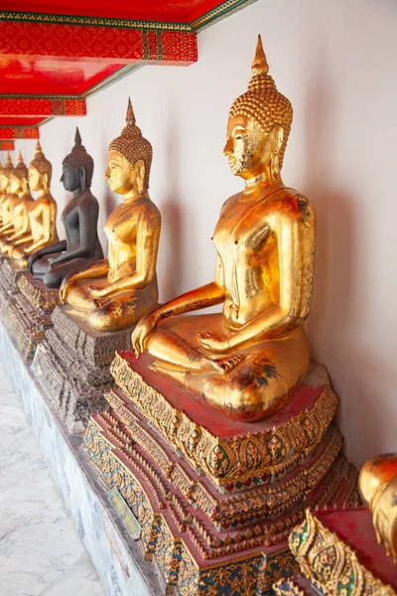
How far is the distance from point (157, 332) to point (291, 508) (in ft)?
2.94

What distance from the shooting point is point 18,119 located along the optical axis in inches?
274

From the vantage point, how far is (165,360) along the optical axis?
2295 millimetres

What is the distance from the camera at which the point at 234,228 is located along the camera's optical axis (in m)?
2.22

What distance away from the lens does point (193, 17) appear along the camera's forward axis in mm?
2930

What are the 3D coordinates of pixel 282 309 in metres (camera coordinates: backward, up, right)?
(-2.05, -0.04, 0.30)

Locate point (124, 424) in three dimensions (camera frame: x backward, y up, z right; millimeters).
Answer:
(-2451, -535, -312)

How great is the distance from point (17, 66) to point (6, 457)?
2568 millimetres

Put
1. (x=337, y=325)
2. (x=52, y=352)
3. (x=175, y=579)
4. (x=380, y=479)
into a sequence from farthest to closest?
1. (x=52, y=352)
2. (x=337, y=325)
3. (x=175, y=579)
4. (x=380, y=479)

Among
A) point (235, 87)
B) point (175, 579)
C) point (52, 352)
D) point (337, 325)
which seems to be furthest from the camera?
point (52, 352)

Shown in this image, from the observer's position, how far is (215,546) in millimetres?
1668

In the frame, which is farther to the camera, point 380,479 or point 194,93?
point 194,93

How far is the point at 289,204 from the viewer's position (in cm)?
204

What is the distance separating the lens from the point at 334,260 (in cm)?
230

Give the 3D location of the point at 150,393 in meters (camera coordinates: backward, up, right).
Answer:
(-2.20, -0.36, -0.18)

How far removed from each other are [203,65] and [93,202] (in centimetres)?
150

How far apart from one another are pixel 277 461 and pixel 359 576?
2.37ft

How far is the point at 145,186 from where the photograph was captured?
3320 mm

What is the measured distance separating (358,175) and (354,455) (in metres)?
1.10

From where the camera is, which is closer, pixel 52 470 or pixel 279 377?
pixel 279 377

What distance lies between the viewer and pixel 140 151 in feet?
10.6

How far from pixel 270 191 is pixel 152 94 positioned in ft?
6.02
